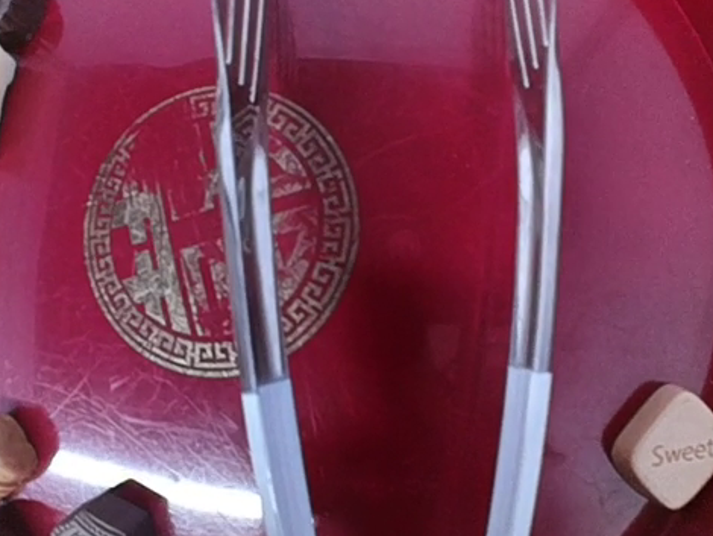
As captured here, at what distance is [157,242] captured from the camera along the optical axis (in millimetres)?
118

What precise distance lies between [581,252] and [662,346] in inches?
1.26

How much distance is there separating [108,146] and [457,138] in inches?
3.42

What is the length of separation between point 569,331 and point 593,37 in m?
0.08

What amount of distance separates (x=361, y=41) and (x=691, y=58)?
0.09 meters

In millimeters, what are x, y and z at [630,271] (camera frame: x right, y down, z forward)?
(65, 0, 111)

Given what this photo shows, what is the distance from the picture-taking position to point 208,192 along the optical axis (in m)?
0.12

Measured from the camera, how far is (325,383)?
0.11 m

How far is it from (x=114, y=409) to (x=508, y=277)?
0.10 metres

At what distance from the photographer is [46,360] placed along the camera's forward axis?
0.12m

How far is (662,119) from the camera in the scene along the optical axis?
0.369 feet

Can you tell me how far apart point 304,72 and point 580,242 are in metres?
0.08

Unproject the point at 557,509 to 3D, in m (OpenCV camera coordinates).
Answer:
(0.049, 0.058, 0.109)

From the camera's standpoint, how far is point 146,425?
116mm

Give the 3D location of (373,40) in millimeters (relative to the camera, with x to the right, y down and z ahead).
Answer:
(4, -55, 117)

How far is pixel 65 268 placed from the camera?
11.9 cm

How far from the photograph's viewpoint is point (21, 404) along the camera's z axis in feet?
0.39

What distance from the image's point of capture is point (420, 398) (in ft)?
0.37
